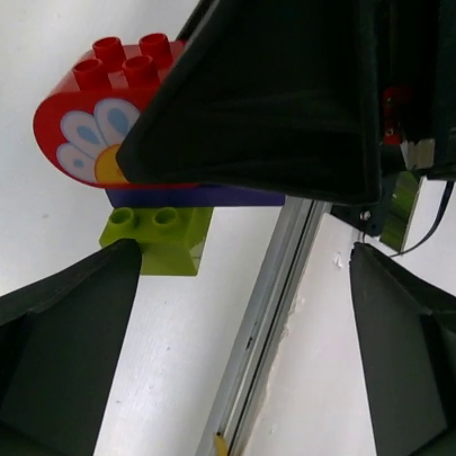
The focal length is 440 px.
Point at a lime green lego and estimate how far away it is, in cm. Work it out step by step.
Location: (170, 234)
Opposite edges: (155, 208), (155, 275)
Size in the image = 275 - 208 = 67 px
Real size ~ 2.4 cm
Distance from the camera = focal length * real size / size in the image = 440 * 2.4 / 67 = 15.8 cm
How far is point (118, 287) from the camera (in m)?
0.131
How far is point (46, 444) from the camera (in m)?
0.089
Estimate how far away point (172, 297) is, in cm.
38.4
